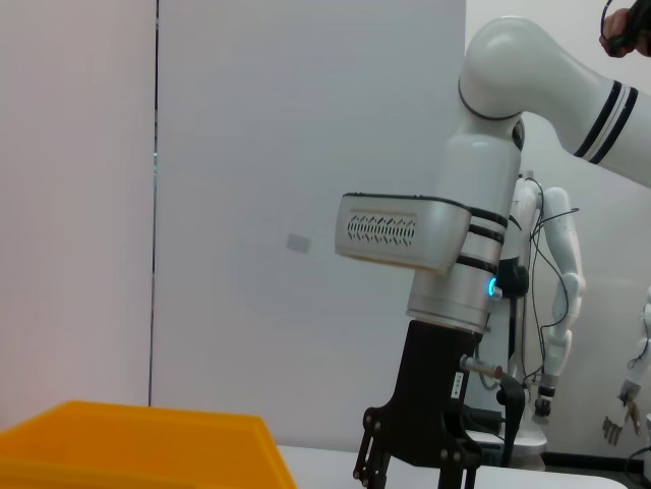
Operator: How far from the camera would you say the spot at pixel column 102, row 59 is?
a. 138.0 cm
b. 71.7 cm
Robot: b.
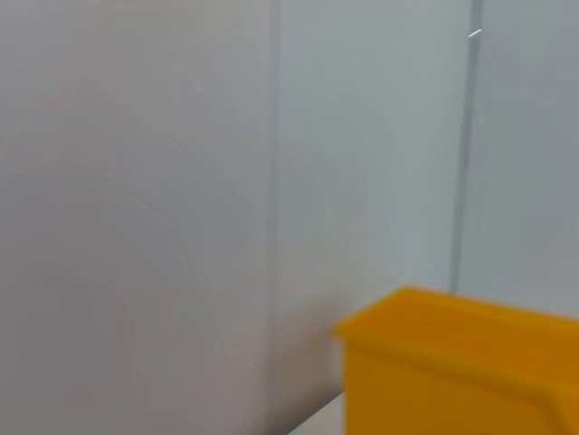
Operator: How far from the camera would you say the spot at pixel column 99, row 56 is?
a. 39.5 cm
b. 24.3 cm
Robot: a.
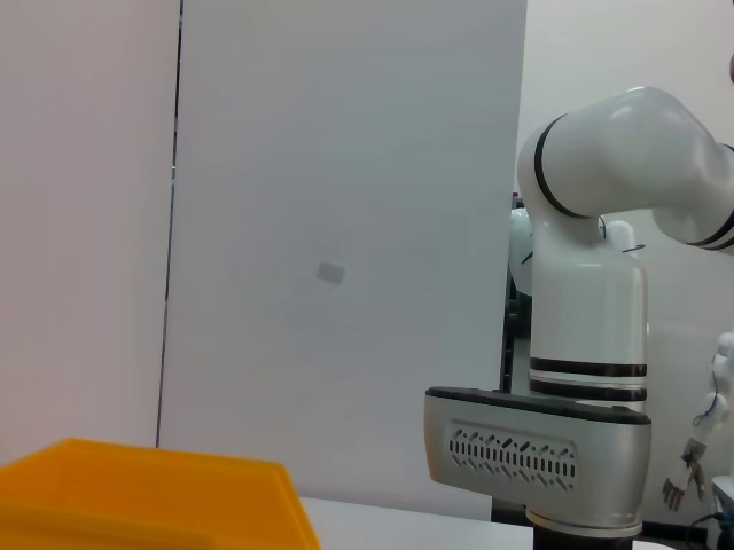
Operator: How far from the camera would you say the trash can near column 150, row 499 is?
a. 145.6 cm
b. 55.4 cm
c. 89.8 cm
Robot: b.
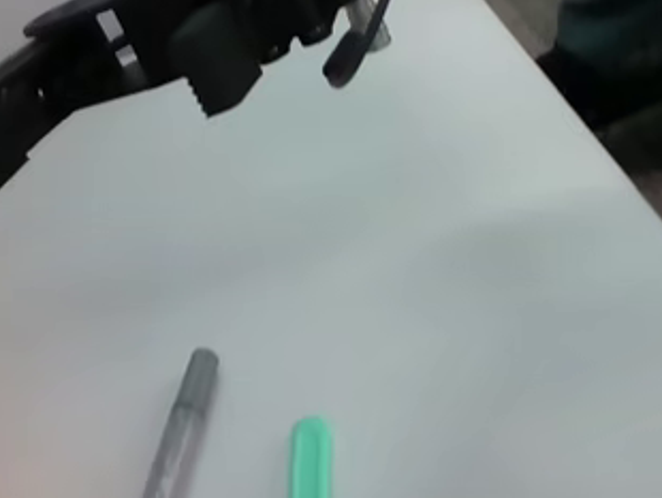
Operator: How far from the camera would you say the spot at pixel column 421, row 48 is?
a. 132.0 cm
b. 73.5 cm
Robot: b.
